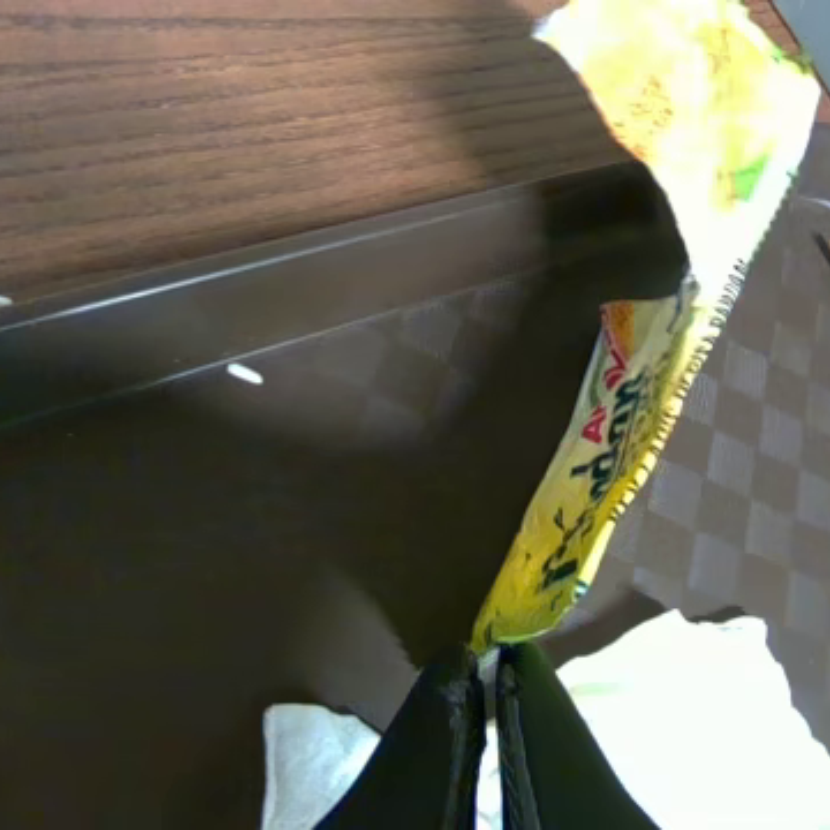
### I need the approach-axis distance from the fingertips to the green-yellow snack wrapper at (704, 95). Give it in mm. Number only.
65

### What translation, sideways and vertical only, points the jaws at the green-yellow snack wrapper at (704, 95) in mm?
36 right and 65 up

